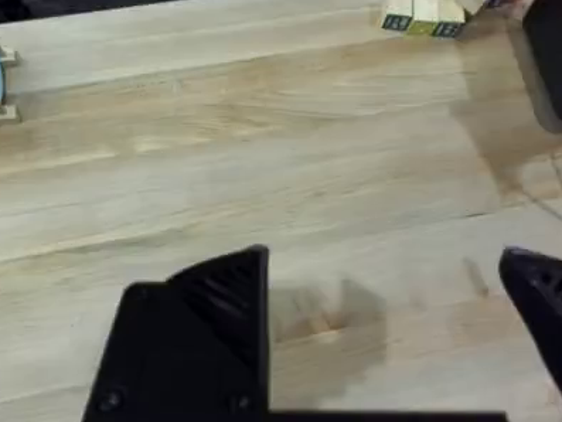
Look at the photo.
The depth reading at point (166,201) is 0.555 m.
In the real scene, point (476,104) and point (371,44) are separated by 0.143 m, point to point.
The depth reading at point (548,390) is 0.540 m.
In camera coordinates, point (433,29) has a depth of 0.624 m.
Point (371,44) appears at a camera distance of 0.630 m.
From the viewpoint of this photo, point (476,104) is 0.621 m away.
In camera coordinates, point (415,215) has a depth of 0.577 m.
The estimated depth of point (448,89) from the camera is 0.622 m.
